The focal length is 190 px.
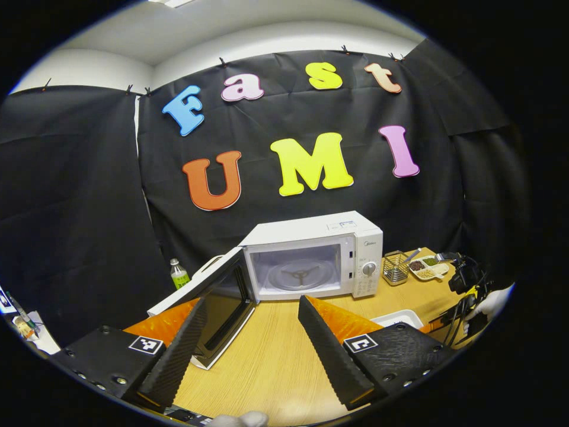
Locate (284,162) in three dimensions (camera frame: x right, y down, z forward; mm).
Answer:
(3, -259, 818)

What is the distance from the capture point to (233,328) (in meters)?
0.381

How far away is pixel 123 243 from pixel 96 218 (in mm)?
190

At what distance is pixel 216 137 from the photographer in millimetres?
798

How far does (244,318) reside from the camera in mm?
449

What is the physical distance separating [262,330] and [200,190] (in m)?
0.709

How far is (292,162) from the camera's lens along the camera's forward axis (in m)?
0.817

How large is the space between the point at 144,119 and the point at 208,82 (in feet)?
1.461

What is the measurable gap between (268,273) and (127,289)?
683 mm

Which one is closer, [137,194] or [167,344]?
[167,344]

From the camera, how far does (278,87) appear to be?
0.765 metres

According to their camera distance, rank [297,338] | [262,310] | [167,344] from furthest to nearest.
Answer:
[262,310] → [297,338] → [167,344]

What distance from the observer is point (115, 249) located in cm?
57.8

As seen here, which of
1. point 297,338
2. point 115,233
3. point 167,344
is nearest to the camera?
point 167,344

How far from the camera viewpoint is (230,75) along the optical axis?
748 mm

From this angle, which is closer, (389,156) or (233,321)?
(233,321)

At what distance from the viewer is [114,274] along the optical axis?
0.545 meters

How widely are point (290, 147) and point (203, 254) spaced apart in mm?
706

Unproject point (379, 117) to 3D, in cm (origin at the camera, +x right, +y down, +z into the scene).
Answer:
(49.3, -53.3, 74.9)

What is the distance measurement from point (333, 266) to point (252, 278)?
27.7 cm

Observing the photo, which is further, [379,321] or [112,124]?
[112,124]

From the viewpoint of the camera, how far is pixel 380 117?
0.747 meters

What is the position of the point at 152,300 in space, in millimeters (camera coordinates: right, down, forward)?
(-650, 508, 689)
